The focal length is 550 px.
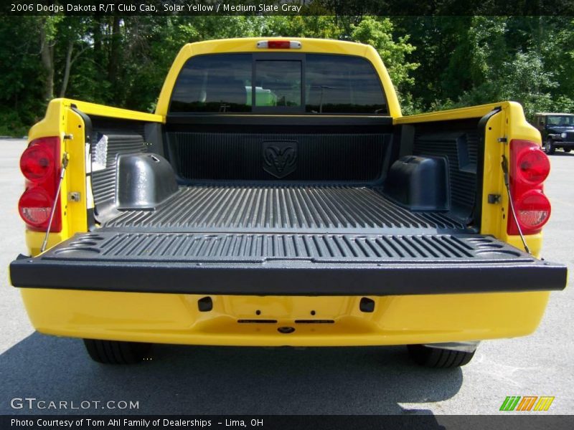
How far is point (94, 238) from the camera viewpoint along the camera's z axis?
8.57 feet

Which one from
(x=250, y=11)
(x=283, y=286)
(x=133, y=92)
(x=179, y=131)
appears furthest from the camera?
(x=133, y=92)

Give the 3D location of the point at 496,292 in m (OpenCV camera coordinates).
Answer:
(0.87, 0.32, 2.29)

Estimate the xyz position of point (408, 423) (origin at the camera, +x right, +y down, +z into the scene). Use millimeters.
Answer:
(629, 1082, 2869)

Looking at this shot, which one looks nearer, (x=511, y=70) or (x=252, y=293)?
(x=252, y=293)

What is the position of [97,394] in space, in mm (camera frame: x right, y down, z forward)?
(-1067, 1014, 3129)

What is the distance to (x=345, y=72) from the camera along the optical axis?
4539mm

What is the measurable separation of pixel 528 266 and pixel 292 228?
1.16 meters

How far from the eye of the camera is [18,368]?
3.44 metres

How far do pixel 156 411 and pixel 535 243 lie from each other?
2.12 meters

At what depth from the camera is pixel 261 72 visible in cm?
448

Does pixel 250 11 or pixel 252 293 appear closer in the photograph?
pixel 252 293

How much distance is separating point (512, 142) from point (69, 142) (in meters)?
2.08

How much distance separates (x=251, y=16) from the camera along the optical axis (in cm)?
2991

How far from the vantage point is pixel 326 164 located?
453cm

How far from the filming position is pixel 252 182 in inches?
177

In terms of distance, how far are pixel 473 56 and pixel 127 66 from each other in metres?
22.0

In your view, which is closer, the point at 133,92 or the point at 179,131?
the point at 179,131

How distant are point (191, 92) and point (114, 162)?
159 cm

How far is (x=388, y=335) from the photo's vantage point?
2.43 m

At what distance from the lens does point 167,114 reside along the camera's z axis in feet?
14.8

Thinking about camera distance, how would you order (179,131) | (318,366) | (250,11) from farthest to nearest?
(250,11) > (179,131) > (318,366)

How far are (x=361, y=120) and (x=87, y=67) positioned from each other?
34627 mm
